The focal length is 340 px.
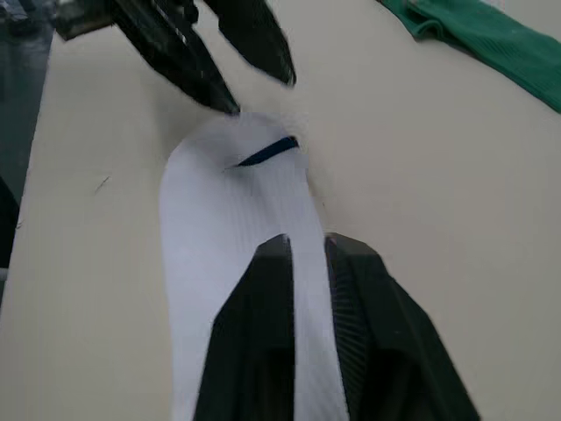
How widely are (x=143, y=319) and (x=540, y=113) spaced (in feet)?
1.065

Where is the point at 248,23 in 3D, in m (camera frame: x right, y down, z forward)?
(-0.016, -0.089, 0.163)

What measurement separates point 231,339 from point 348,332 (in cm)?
2.4

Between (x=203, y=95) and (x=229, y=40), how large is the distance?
0.060m

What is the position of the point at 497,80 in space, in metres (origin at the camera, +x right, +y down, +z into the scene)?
(0.190, -0.113, 0.296)

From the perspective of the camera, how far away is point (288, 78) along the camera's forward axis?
17.2 cm

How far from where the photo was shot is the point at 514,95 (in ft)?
0.937

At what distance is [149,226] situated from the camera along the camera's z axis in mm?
188

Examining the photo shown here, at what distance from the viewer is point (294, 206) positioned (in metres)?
0.186

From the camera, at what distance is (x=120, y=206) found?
19.7 cm

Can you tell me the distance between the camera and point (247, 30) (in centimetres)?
16.6

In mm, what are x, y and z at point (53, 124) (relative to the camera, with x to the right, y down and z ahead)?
(-157, -58, 234)

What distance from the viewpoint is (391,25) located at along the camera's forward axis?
34.1cm

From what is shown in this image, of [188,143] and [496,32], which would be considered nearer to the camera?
[188,143]

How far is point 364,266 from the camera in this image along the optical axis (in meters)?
0.073

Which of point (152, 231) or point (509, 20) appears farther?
point (509, 20)

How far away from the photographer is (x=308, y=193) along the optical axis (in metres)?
0.196

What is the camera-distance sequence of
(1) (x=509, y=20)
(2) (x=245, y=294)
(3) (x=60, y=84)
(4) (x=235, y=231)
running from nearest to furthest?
(2) (x=245, y=294), (4) (x=235, y=231), (3) (x=60, y=84), (1) (x=509, y=20)

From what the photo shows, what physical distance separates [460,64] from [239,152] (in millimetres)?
235

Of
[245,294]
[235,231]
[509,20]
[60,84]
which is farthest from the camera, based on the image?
[509,20]

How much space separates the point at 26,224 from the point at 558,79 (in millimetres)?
421

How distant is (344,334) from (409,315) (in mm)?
15

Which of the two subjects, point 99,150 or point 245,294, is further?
point 99,150
